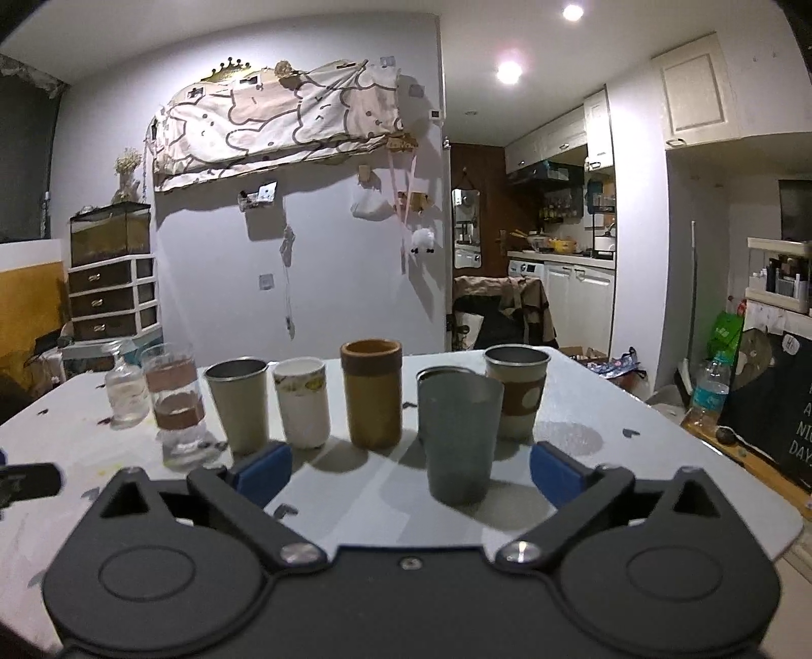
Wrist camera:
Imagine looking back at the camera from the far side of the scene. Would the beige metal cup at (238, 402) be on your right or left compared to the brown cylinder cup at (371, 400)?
right

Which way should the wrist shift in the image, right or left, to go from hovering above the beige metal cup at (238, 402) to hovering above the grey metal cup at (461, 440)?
right

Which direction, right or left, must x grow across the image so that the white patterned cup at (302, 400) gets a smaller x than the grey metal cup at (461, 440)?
right

